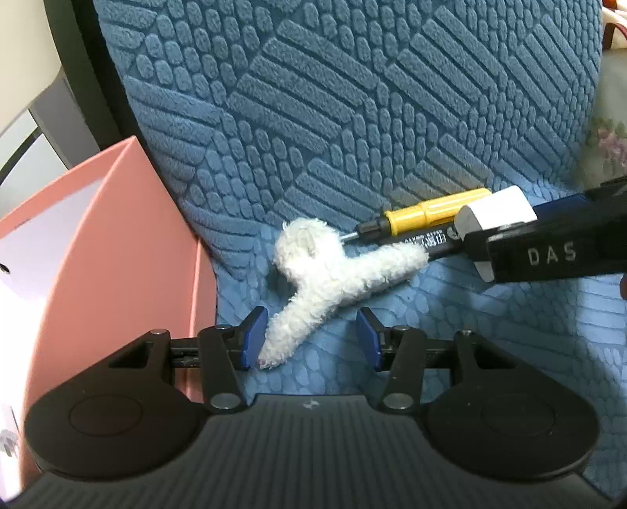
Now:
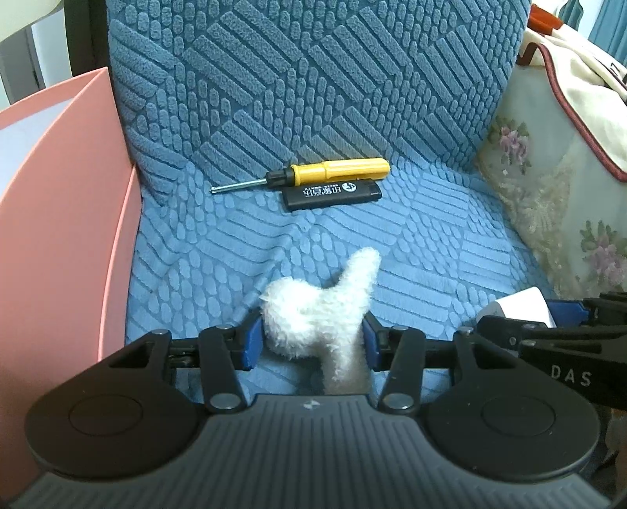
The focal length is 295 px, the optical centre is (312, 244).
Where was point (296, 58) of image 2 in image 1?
[372, 85]
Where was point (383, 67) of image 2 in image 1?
[475, 80]
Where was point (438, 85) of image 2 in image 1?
[535, 92]
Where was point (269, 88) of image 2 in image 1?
[346, 127]
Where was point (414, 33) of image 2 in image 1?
[500, 33]
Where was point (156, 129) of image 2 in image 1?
[216, 198]
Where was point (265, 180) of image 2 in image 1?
[356, 234]
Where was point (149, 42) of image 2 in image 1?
[179, 96]
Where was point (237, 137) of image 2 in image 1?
[316, 191]
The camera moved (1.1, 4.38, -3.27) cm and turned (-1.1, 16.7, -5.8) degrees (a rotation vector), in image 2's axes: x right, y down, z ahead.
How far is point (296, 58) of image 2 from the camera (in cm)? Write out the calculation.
In image 1: (372, 85)
Lens distortion: too large to triangulate
Depth by eye ≈ 18.2 cm
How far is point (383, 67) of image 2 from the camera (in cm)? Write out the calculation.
In image 1: (475, 80)
Lens distortion: too large to triangulate
Depth by eye ≈ 20.1 cm
